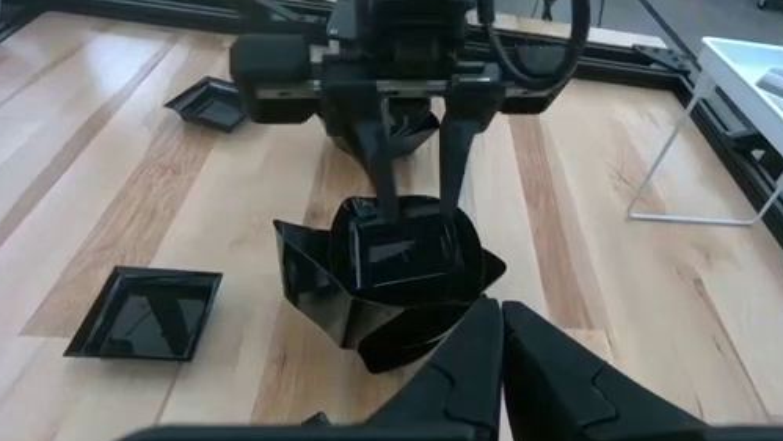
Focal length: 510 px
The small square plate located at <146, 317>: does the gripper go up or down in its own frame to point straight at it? Down.
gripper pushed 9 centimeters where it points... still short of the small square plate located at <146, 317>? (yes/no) Yes.
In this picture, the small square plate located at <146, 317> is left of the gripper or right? Left.
